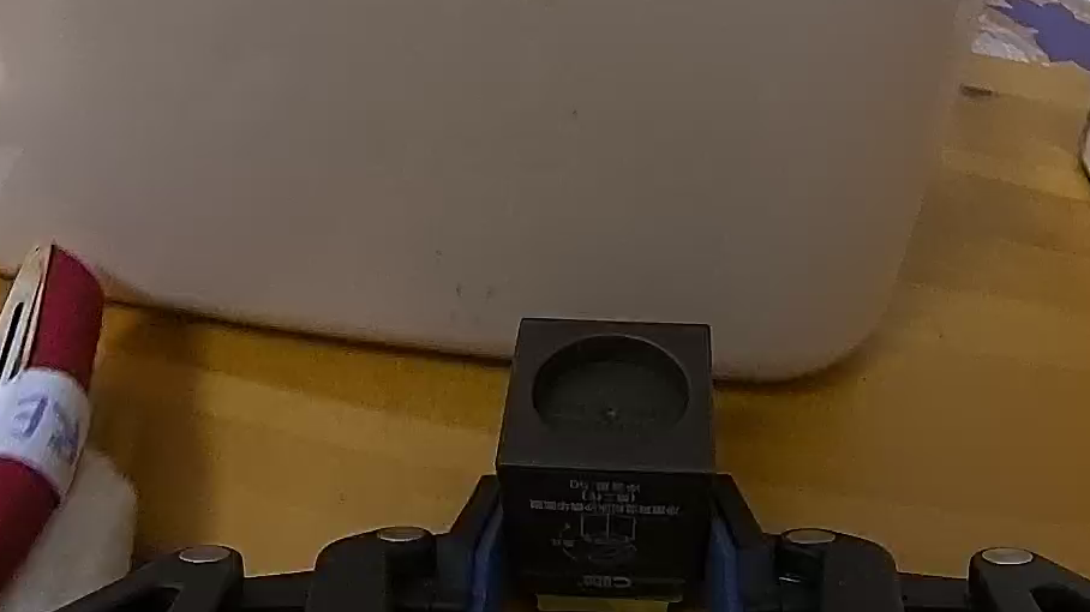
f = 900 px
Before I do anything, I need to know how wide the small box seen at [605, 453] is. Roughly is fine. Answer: 3cm
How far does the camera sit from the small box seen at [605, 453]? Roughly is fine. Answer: 12cm
